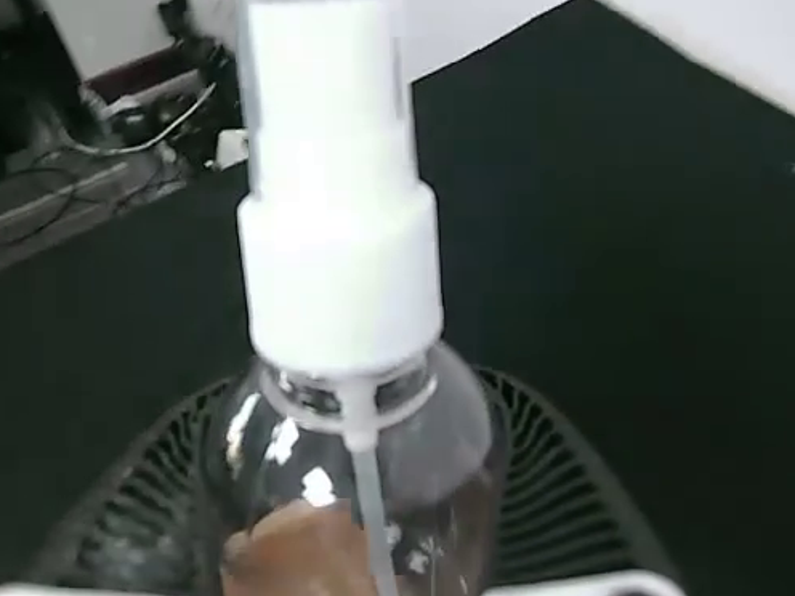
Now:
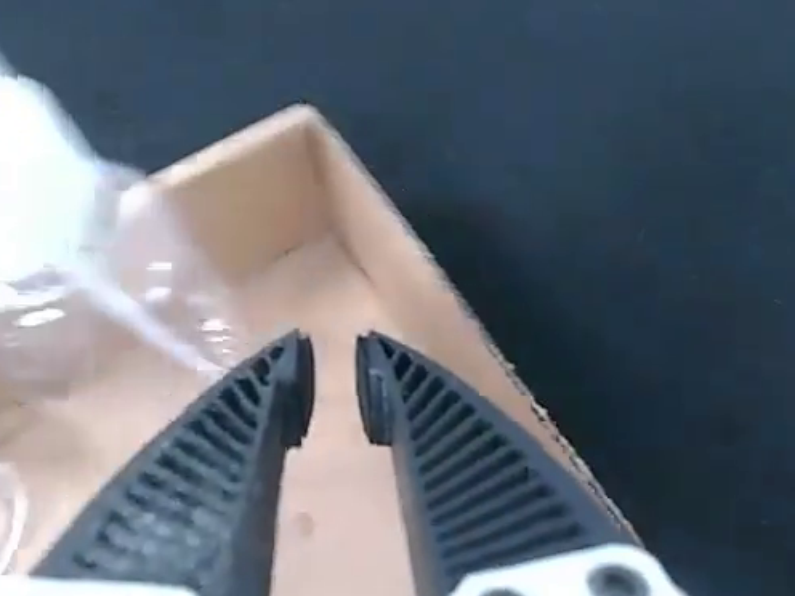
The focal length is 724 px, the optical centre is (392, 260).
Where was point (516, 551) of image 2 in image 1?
on the gripper
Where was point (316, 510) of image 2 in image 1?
out of view
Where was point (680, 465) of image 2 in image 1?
out of view
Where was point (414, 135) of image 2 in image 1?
hidden
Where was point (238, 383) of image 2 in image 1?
on the gripper
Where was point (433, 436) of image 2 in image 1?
on the gripper
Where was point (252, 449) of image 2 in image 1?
on the gripper
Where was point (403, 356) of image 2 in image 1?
on the gripper
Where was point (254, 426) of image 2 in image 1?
on the gripper
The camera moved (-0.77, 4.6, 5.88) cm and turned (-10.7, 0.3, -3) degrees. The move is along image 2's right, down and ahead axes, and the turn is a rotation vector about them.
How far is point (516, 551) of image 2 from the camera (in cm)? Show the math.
In image 1: it moves with the camera, so can't triangulate
Depth ~ 8.4 cm
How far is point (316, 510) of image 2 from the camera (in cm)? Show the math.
In image 1: out of view, so can't triangulate
Depth ~ 17.7 cm
